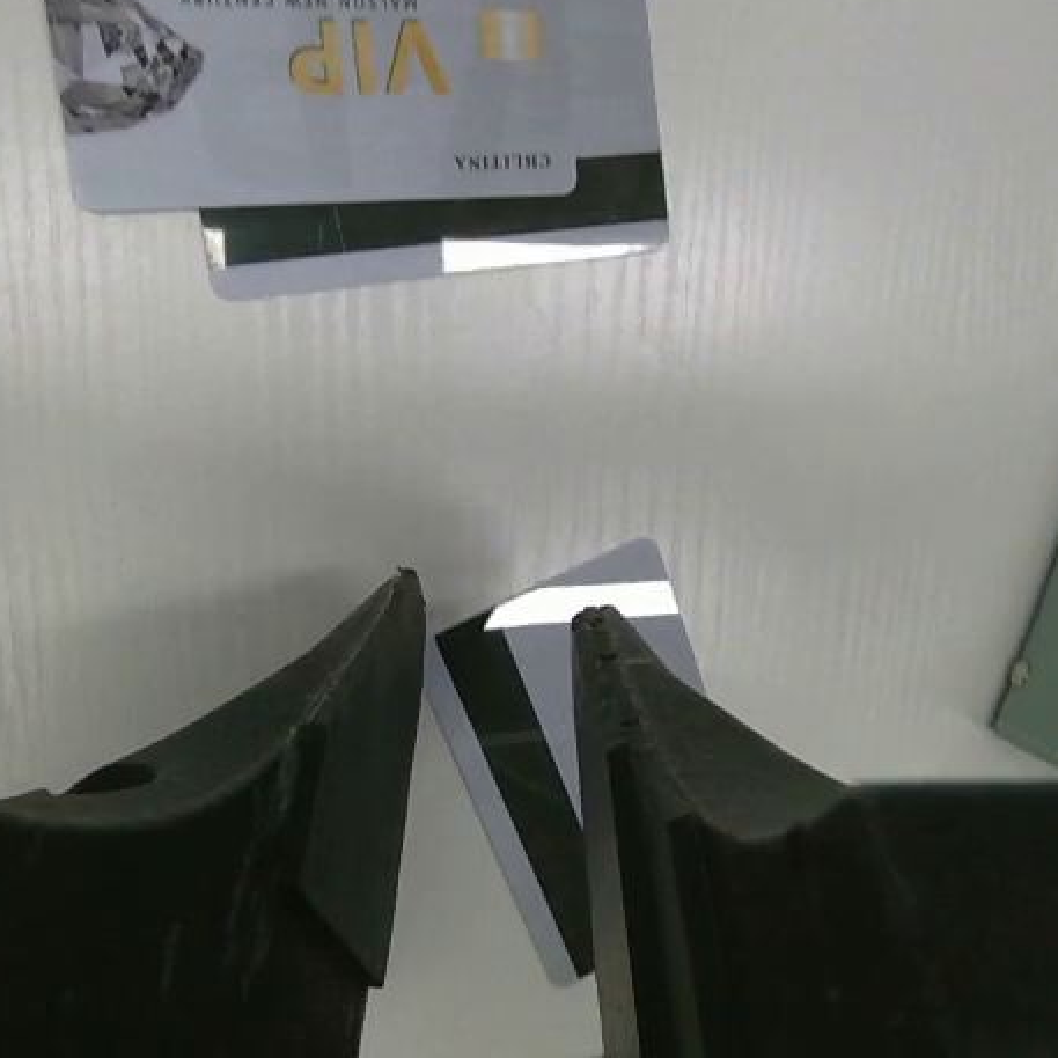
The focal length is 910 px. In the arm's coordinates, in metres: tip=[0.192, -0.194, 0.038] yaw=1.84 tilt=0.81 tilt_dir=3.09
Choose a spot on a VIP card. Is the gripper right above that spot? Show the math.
VIP card: at (228, 75)
Spot straight below the gripper: (459, 598)
Error right in the image ≈ -0.038 m
Error up in the image ≈ 0.090 m
Image right, in the arm's axes = (cos(yaw), sin(yaw)) = (cos(1.84), sin(1.84)) = (-0.266, 0.964)
Image up, in the arm's axes = (-sin(yaw), cos(yaw)) = (-0.964, -0.266)
Move = error right × image right + error up × image up = -0.038 × (-0.266, 0.964) + 0.090 × (-0.964, -0.266) = (-0.077, -0.061) m
New position = tip + move = (0.192, -0.194) + (-0.077, -0.061) = (0.115, -0.255) m
Distance to move = √((-0.077)² + (-0.061)²) = 0.098 m
Lined up (within 0.02 m)? 0.098 ≥ 0.02, so no
